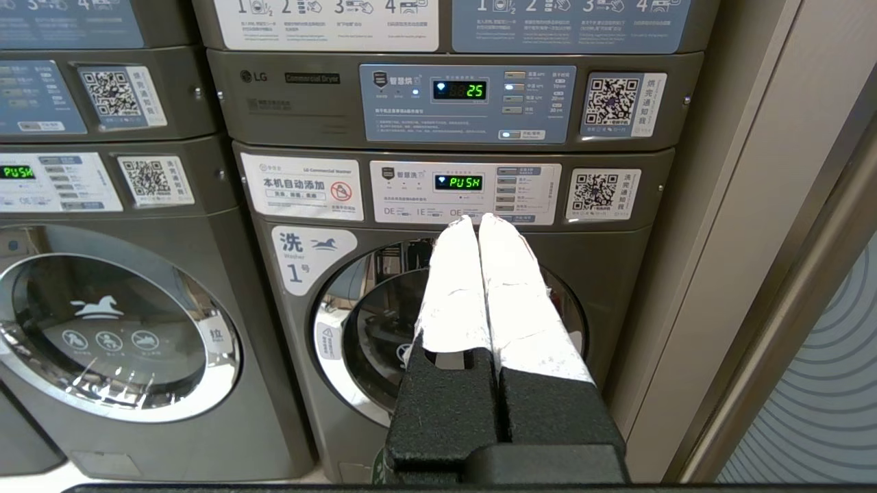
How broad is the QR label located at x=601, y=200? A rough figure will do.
Approximately 103 millimetres.

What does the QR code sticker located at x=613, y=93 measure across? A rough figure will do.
Approximately 66 millimetres.

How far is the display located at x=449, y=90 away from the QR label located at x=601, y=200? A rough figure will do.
Approximately 288 millimetres.

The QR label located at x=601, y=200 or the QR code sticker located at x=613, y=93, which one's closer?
The QR code sticker.

